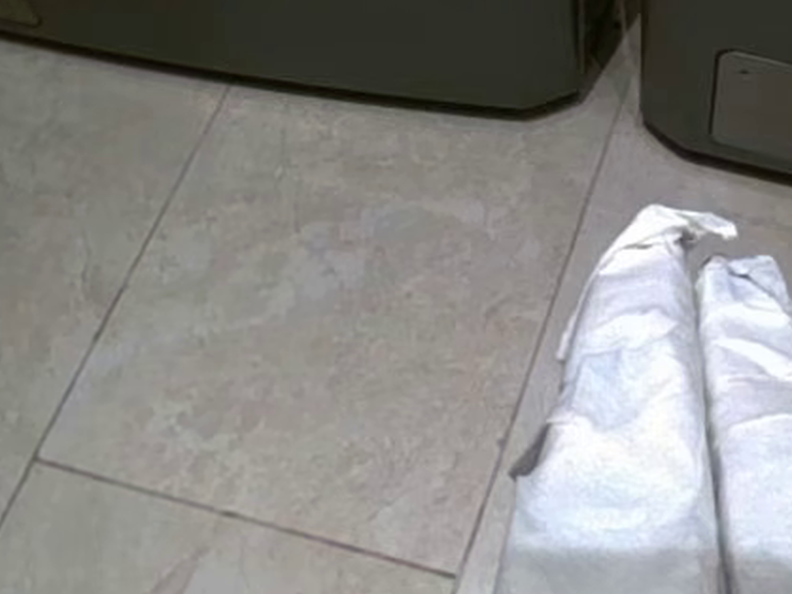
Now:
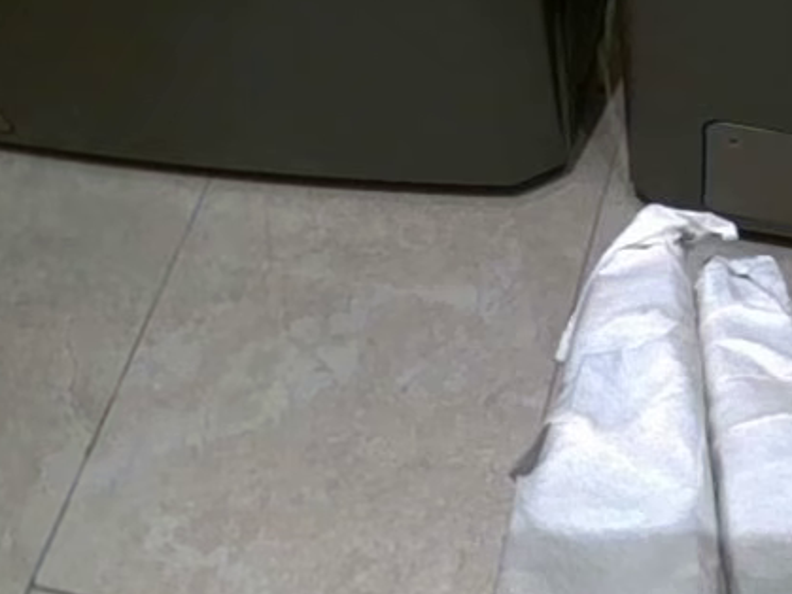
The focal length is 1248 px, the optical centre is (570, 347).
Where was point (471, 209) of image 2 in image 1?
[484, 129]
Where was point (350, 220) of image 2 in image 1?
[366, 132]
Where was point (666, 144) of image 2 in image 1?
[677, 78]
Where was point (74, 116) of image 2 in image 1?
[102, 12]
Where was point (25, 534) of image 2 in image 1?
[31, 410]
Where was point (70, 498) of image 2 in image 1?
[77, 379]
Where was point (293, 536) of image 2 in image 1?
[293, 427]
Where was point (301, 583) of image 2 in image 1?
[298, 472]
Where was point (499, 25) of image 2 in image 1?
out of view
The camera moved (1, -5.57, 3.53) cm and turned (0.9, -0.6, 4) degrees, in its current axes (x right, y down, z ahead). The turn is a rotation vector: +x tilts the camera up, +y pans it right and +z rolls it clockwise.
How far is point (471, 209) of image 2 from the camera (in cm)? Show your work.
Match in image 1: (484, 129)
Lens distortion: small
With the camera's turn undone = (484, 129) rotated by (-0.9, 0.6, -4) degrees = (483, 155)
Parallax in y = 155 - 209 = -54 px
Pixels from centre = 155 - 347 = -192 px
Depth = (focal length * move down - pixels from centre * move ahead) / parallax = (1248 * (-5.57) - (-192) * 3.53) / (-54) = (-6951.36 - (-677.76)) / (-54) = -6273.6 / (-54) = 116.2 cm
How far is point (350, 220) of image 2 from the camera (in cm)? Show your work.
Match in image 1: (366, 132)
Lens distortion: small
With the camera's turn undone = (366, 132) rotated by (-0.9, 0.6, -4) degrees = (366, 167)
Parallax in y = 167 - 220 = -53 px
Pixels from centre = 167 - 347 = -180 px
Depth = (focal length * move down - pixels from centre * move ahead) / parallax = (1248 * (-5.57) - (-180) * 3.53) / (-53) = (-6951.36 - (-635.4)) / (-53) = -6315.96 / (-53) = 119.2 cm
